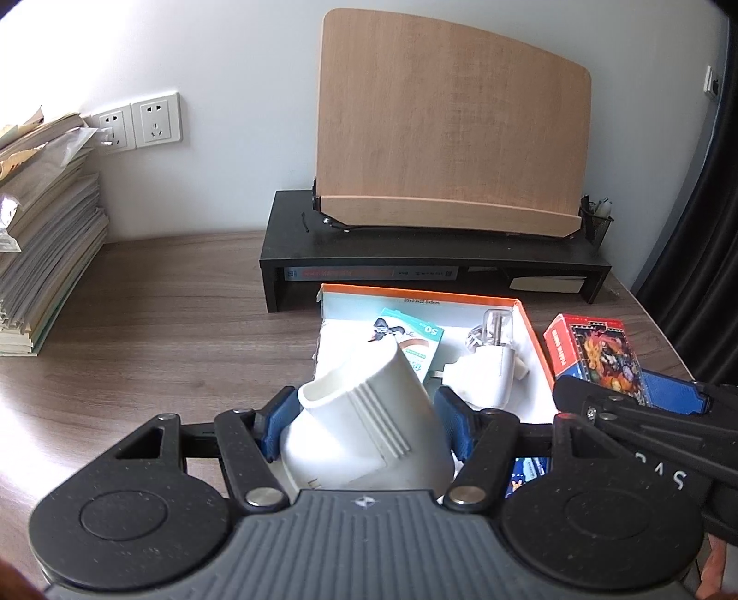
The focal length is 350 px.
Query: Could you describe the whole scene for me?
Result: A black gripper with blue pads holds a white, rounded plastic object over a wood-grain desk. Behind it is an open box with an orange edge holding a teal and white packet and a white device with a clear top, and a colorful red box sits to the right. At the back, a wooden board stands on a black riser against a pale wall with power outlets, and papers are stacked on the left.
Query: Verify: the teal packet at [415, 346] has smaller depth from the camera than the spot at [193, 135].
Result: yes
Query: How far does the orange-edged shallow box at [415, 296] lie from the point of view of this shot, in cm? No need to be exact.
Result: 37 cm
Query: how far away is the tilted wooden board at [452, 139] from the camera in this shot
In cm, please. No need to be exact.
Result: 37 cm
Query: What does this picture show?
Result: It shows a black gripper holding a white plastic object above a wooden desk, with an open box of small items just behind it.
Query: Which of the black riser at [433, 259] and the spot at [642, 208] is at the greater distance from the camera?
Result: the spot at [642, 208]
